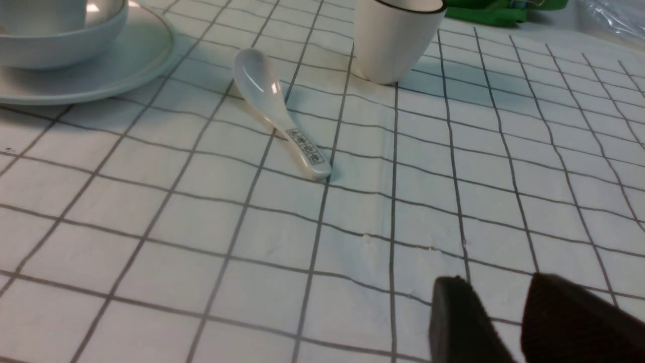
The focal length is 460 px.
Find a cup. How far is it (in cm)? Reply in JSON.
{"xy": [395, 23], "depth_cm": 37.1}
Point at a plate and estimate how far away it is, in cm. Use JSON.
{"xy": [139, 56], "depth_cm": 36.8}
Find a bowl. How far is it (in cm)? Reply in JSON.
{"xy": [54, 51], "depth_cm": 30.3}
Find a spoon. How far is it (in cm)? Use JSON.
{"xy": [254, 74], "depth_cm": 36.7}
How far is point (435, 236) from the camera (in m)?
0.298
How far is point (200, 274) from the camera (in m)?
0.247
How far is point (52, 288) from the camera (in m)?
0.226
